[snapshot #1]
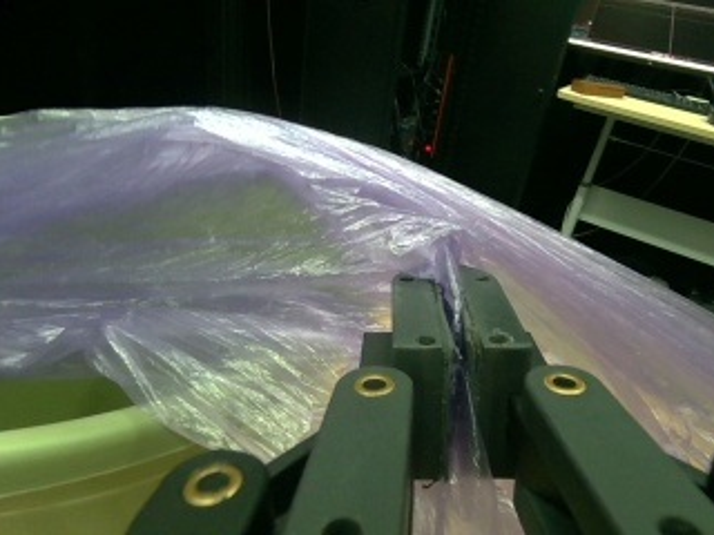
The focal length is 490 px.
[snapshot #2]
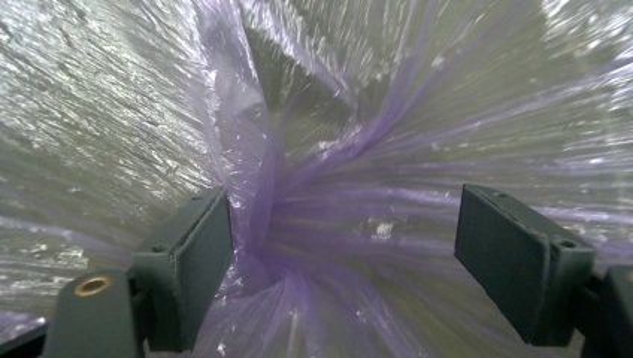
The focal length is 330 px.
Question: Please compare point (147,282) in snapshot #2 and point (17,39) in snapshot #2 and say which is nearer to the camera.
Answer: point (147,282) in snapshot #2

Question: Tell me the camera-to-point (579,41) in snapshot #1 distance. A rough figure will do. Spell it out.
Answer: one hundred fifty-three centimetres

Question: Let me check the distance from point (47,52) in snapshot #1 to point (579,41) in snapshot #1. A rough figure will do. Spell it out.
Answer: one hundred fifty-two centimetres

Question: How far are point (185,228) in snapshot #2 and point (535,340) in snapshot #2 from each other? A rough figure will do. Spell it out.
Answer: eight centimetres

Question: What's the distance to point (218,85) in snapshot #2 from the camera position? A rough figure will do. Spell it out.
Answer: sixteen centimetres

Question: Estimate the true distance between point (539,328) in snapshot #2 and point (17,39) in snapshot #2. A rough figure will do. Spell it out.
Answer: twenty-three centimetres

